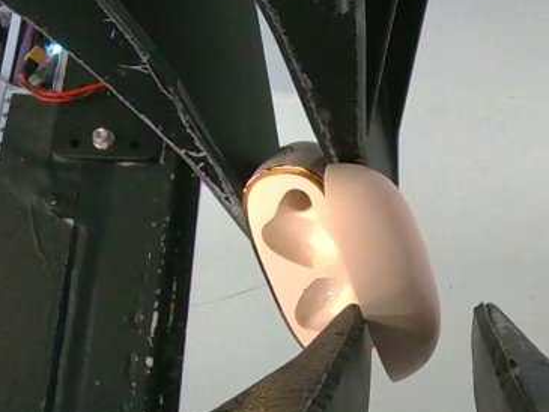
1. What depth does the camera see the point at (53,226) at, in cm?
46.7 centimeters
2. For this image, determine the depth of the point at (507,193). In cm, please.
42.9 centimeters
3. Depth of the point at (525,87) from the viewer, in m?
0.451 meters
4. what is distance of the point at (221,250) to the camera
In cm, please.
44.9 centimeters
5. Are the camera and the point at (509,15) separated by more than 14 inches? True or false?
true
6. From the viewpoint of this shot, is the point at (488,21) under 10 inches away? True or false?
false
